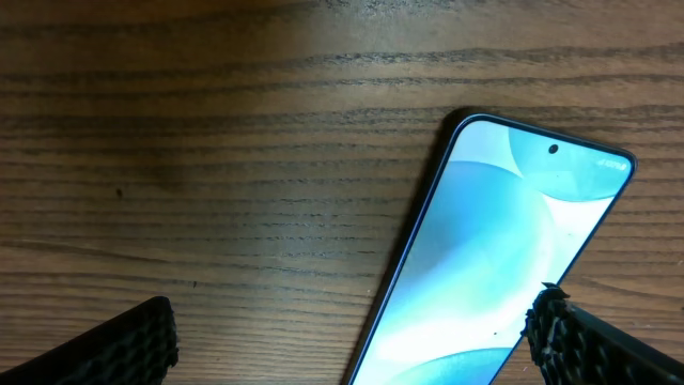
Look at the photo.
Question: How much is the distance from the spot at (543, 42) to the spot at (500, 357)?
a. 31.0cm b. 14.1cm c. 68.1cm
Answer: b

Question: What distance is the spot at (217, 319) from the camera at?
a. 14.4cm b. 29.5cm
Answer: a

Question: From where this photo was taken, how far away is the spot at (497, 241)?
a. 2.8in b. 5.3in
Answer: b

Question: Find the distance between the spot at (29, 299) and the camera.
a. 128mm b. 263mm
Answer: a

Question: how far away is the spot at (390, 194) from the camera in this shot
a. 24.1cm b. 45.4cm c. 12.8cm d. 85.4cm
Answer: c

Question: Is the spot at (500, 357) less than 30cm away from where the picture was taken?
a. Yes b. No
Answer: a

